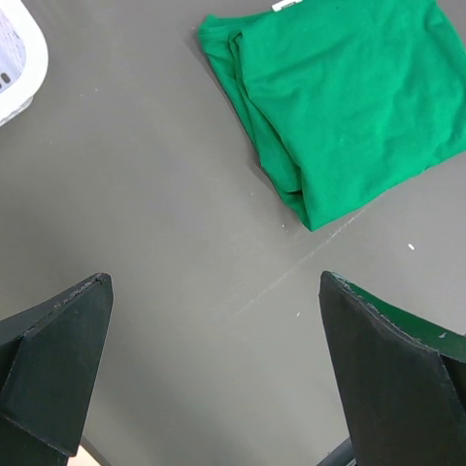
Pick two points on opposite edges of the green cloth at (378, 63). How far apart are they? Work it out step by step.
Actual size ≈ 23.1 cm
Opposite edges: (246, 131), (452, 25)
Size in the image = √((452 - 246)² + (131 - 25)²) = 232 px
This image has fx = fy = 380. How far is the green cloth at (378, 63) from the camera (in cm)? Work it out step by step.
Distance from the camera = focal length × actual size / size in the image = 380 × 23.1 / 232 = 37.8 cm
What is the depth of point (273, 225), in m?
0.39
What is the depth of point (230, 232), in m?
0.38
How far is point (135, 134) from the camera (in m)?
0.37
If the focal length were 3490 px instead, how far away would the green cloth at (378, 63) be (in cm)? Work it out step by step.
Distance from the camera = focal length × actual size / size in the image = 3490 × 23.1 / 232 = 347.5 cm
